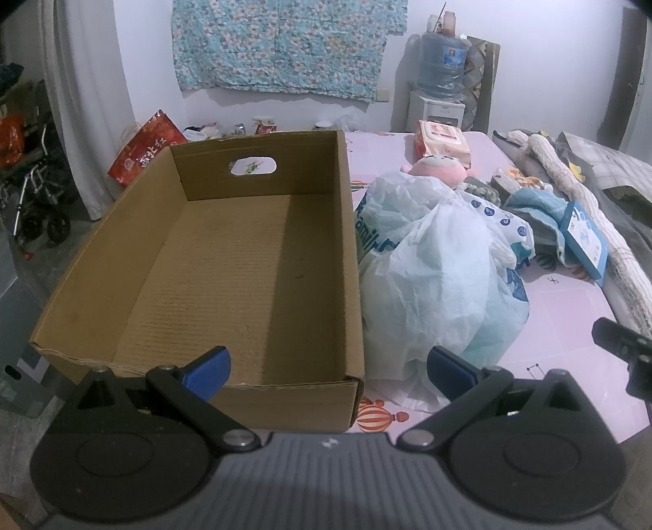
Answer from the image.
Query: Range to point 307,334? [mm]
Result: It's 310mm away.
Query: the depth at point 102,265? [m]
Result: It's about 0.265m away.
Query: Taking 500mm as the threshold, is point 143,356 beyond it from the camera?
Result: No
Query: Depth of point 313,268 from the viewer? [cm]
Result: 37.2cm from the camera.
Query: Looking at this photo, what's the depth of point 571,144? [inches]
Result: That's 22.6in.
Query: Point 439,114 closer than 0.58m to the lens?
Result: No
